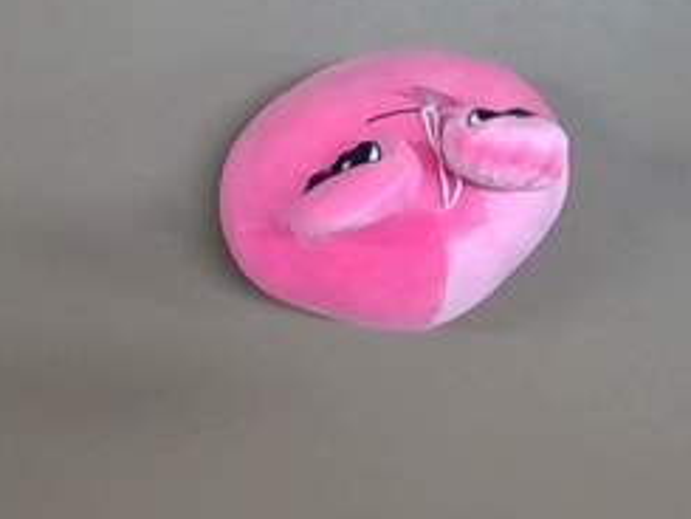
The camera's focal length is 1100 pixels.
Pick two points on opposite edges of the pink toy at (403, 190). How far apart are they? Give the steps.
Actual span ≈ 18.4 cm
Edges: (221, 190), (565, 190)
Apparent span = 565 - 221 = 344 px
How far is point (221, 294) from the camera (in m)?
0.686
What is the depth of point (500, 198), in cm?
52.2
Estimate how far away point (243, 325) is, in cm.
68.9
